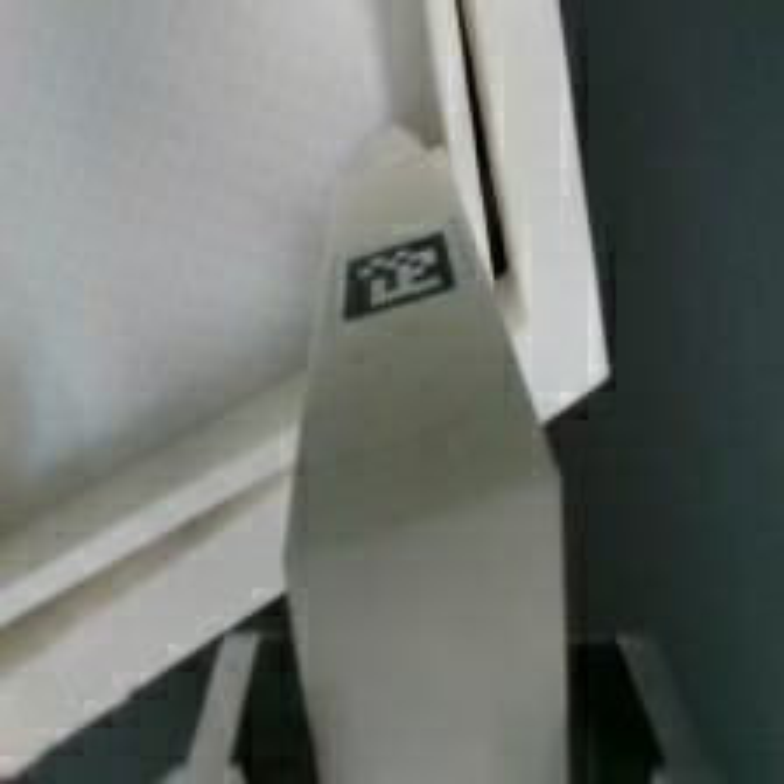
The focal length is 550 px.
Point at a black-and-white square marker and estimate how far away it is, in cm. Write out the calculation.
Pixel: (404, 274)
Endpoints: (344, 291), (448, 260)
Size in pixels = sqrt((448 - 344)^2 + (291 - 260)^2) = 109 px
True size ≈ 2.2 cm
Depth = focal length * true size / size in pixels = 550 * 2.2 / 109 = 11.1 cm
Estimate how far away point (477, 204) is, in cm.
15.9
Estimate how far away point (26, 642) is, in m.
0.186
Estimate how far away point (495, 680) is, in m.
0.072
